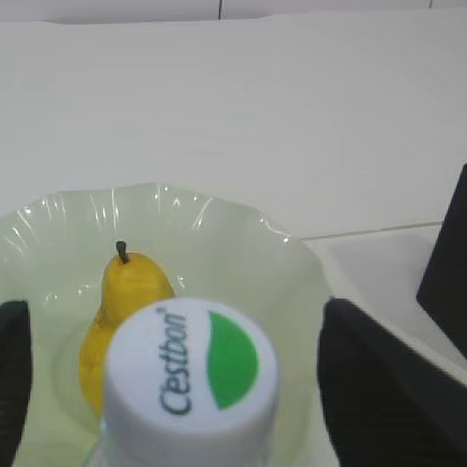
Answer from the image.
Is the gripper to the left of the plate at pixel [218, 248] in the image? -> Yes
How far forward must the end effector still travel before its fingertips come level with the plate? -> Approx. 0.219 metres
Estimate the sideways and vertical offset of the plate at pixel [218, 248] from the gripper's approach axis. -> 0.030 metres right, 0.089 metres down
